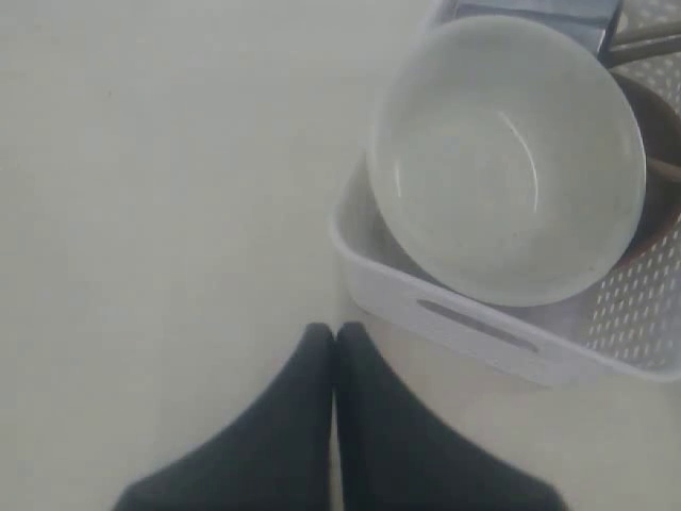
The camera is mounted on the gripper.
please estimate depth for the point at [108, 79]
Around 36 centimeters
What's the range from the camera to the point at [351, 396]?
Around 9 centimeters
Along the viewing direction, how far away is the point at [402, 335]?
Around 29 centimeters
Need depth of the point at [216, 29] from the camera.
Around 38 centimeters
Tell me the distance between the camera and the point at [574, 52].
Around 25 centimeters
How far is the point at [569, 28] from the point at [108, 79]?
Around 29 centimeters
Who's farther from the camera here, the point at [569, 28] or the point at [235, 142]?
The point at [235, 142]
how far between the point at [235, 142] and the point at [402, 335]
Around 16 centimeters
